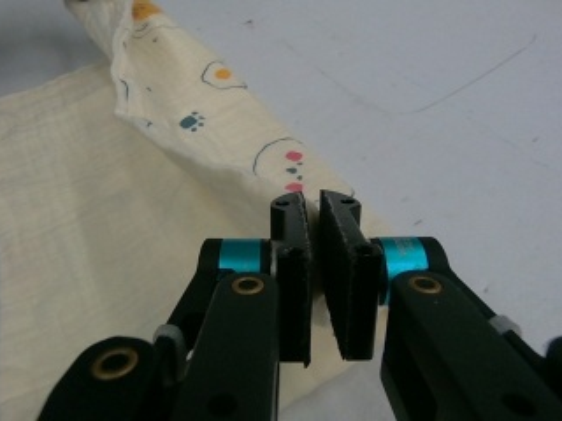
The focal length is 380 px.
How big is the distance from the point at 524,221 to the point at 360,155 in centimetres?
8.7

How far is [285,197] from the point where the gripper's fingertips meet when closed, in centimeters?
1.2

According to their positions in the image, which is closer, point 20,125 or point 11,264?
point 11,264

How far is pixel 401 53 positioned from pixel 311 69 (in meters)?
0.063

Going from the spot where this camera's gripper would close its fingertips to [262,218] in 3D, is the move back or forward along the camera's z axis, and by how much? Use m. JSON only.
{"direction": "forward", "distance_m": 0.058}

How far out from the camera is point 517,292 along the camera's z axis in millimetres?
165

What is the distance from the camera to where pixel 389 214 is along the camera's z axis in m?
0.194

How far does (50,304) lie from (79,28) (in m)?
0.271

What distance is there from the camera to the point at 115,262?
7.68 inches

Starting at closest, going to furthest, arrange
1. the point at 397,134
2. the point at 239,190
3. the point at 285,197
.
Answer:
the point at 285,197 < the point at 239,190 < the point at 397,134

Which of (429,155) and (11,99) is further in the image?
(11,99)

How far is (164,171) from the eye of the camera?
22.8 cm

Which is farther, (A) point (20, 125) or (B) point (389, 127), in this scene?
(A) point (20, 125)

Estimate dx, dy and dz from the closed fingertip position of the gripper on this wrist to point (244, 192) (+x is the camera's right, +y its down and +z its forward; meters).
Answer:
(-0.022, -0.015, 0.055)

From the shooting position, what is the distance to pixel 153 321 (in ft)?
0.572

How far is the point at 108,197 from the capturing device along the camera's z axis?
0.221 meters

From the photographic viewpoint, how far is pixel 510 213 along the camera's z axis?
0.615 feet

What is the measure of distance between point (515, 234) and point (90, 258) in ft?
0.694

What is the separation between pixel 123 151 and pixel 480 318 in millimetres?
230

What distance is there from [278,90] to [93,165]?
13.0 cm

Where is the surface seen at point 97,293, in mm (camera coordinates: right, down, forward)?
(-91, 41, 186)

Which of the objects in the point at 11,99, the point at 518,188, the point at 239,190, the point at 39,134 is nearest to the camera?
the point at 239,190

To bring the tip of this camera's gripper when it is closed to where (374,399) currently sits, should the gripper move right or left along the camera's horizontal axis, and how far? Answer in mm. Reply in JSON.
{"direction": "right", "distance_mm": 30}

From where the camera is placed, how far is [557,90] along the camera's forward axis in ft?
0.760

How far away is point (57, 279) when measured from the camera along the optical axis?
0.634 ft

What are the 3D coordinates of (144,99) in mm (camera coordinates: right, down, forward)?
(-76, -63, 211)

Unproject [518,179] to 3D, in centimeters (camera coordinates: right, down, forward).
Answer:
(12.2, -1.6, 19.8)
